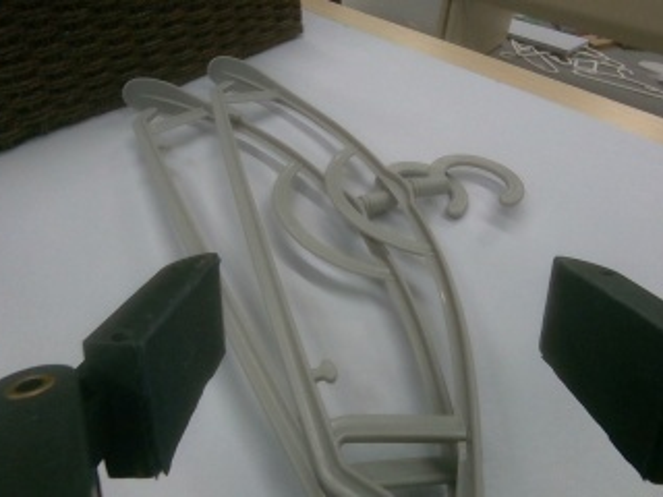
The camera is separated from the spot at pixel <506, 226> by 0.290 m.
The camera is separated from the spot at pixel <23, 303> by 0.243 m.
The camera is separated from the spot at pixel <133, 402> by 0.067 m.
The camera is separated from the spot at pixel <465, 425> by 0.192 m.
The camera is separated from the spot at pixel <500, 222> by 0.293 m.
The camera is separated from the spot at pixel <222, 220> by 0.290 m.
